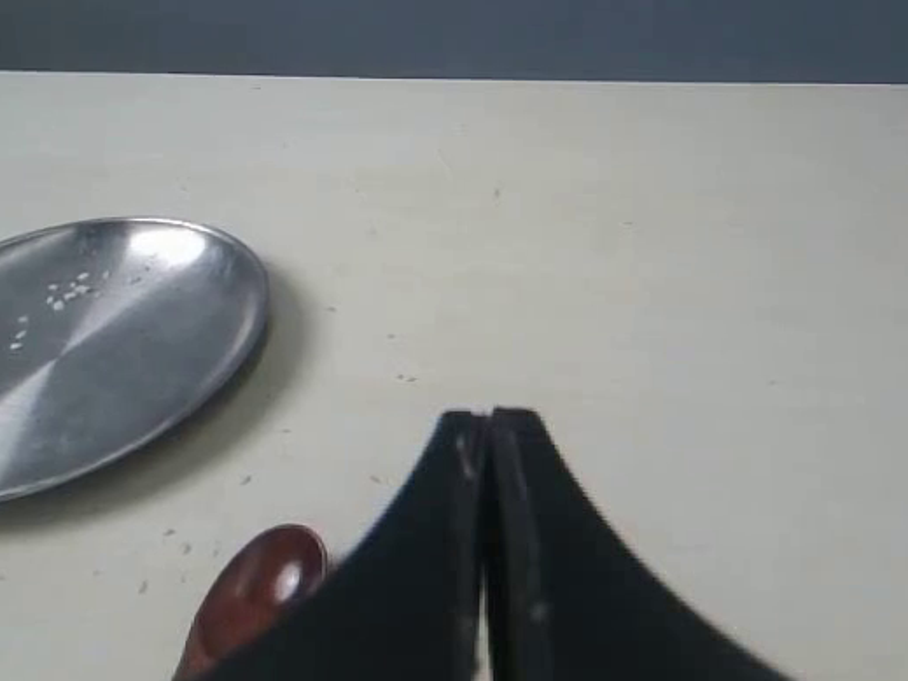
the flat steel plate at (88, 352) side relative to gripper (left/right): left
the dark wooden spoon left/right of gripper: left
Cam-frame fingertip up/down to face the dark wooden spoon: down
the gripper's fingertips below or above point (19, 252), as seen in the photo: below
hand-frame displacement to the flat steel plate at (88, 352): 191 mm left, 123 mm down and 270 mm forward
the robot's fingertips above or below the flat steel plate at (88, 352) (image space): below
